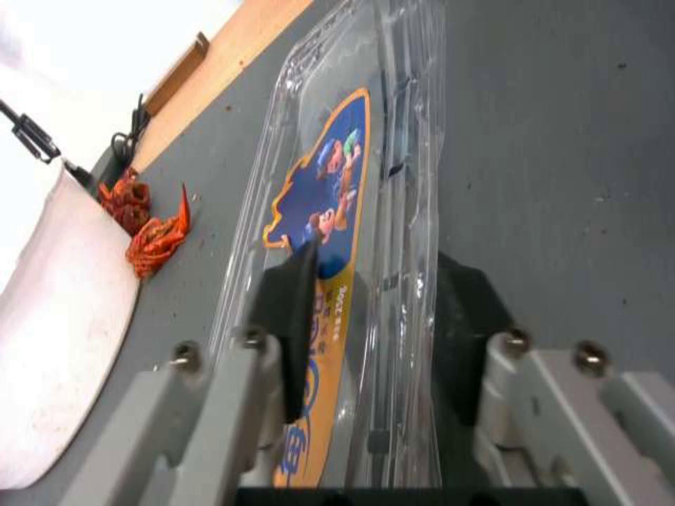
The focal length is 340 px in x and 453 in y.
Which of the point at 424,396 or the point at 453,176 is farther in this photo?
the point at 453,176

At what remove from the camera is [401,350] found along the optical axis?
0.115 metres

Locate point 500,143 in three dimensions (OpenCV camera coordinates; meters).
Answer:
(0.069, -0.035, 0.143)

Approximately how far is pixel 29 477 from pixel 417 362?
1.062ft

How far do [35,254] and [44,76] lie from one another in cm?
59.4

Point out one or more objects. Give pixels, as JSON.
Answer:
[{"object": "lid", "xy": [330, 211]}]

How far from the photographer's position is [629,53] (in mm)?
125

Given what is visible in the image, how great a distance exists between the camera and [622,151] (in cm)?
11.3

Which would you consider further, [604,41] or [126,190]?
[126,190]

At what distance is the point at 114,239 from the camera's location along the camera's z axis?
30.8 centimetres

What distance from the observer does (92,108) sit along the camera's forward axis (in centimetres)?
68.5

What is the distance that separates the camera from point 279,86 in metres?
0.311

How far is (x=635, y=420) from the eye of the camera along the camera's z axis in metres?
0.063

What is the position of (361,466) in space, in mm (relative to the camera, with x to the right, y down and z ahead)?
(8, 51, 108)

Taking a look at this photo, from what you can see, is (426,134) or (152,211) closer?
(426,134)

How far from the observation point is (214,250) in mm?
259

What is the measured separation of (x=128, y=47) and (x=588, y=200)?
27.48 inches

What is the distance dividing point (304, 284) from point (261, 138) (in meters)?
0.214
